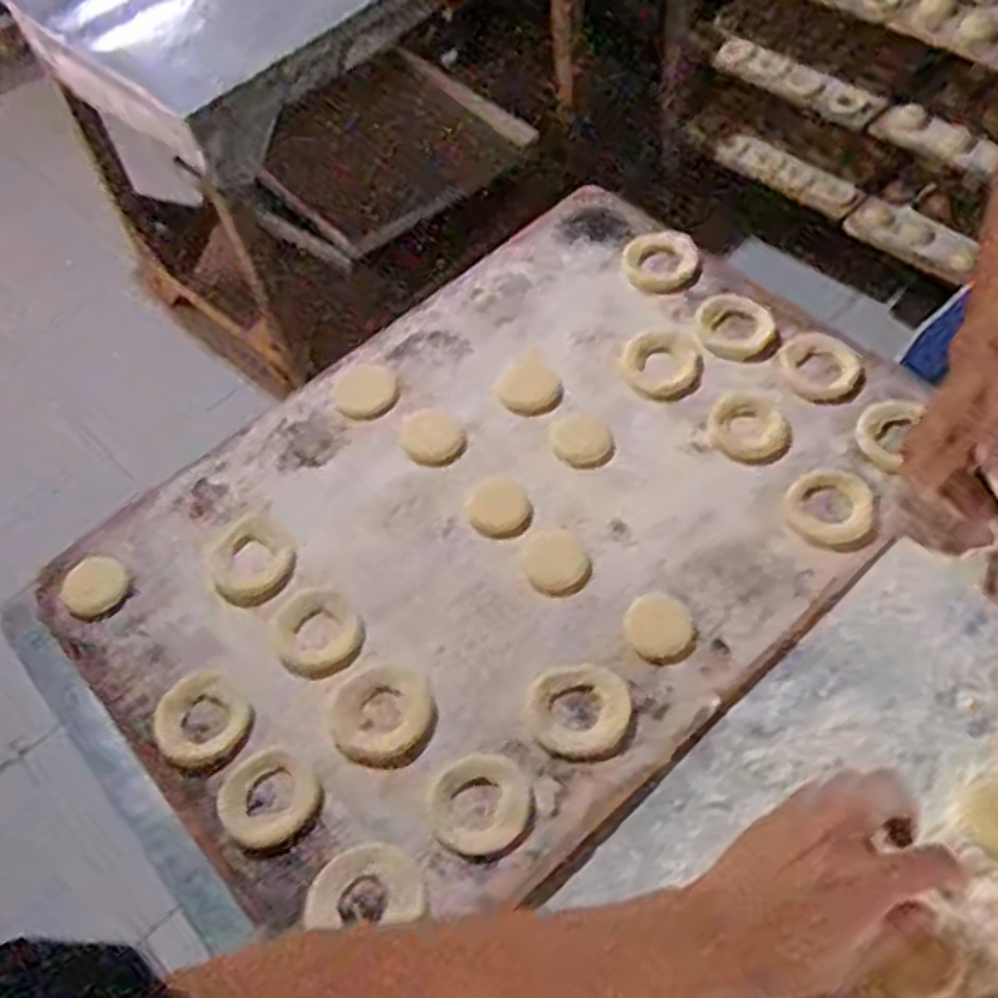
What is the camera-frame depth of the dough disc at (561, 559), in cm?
69.0
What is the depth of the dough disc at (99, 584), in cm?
72.0
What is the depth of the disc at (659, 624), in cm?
65.8
